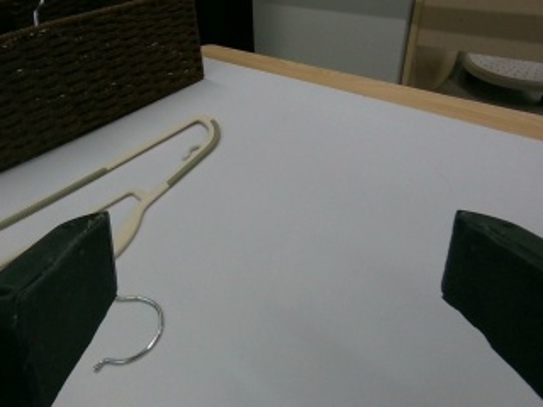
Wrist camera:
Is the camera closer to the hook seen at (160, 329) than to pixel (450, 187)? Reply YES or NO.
YES
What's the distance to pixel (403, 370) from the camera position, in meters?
It's 0.204 m away.
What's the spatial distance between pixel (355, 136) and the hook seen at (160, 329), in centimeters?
About 26.9 cm apart.
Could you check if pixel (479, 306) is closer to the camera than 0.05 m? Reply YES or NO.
NO
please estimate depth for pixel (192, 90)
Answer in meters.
The camera is 0.507 m from pixel (192, 90).
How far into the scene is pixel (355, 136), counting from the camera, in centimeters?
Its depth is about 38.8 cm.
